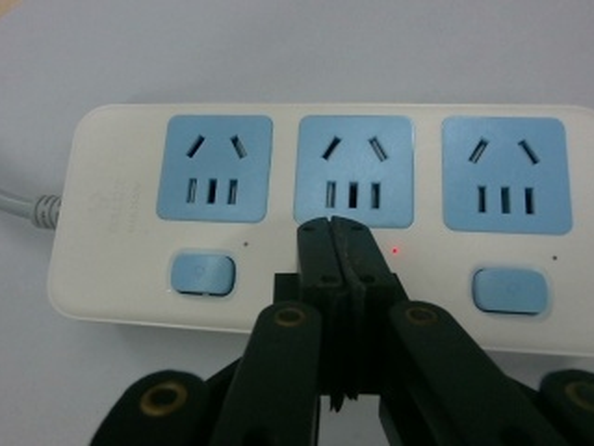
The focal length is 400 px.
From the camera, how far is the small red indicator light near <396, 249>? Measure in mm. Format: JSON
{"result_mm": 112}

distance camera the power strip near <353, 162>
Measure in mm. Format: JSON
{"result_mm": 119}

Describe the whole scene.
A white power strip with three light blue socket panels lies on a plain pale grey surface, with its cord leaving on the left. Blue rocker switches sit below the sockets, and a small red light is lit. A black gripper with its fingers together reaches in from the bottom, covering part of the strip.

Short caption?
Gripper over a white and blue power strip

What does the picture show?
A black robotic gripper is in front of a white power strip with blue sockets and switches on a pale surface.

